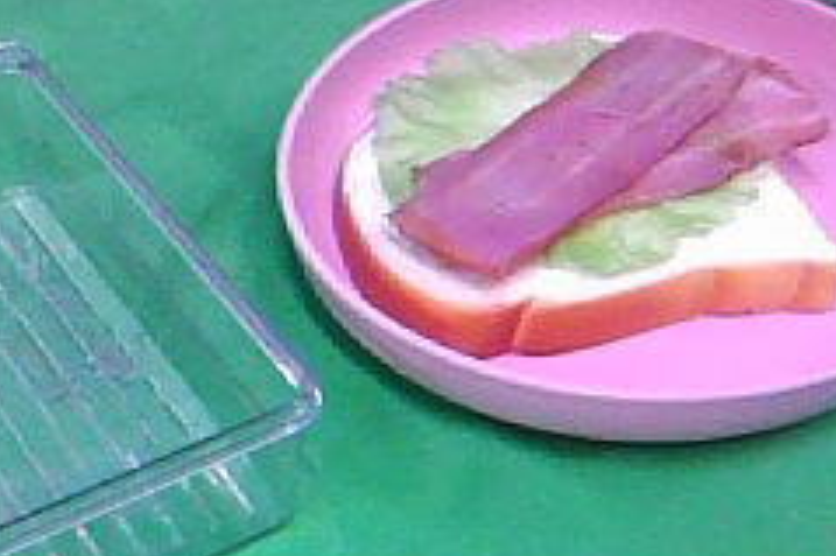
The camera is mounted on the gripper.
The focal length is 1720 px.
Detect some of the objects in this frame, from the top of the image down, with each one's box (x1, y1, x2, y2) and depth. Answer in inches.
ham slice: [395, 31, 756, 276], 19.7 in
lettuce leaf: [374, 31, 763, 276], 21.8 in
ham slice: [595, 59, 829, 217], 20.8 in

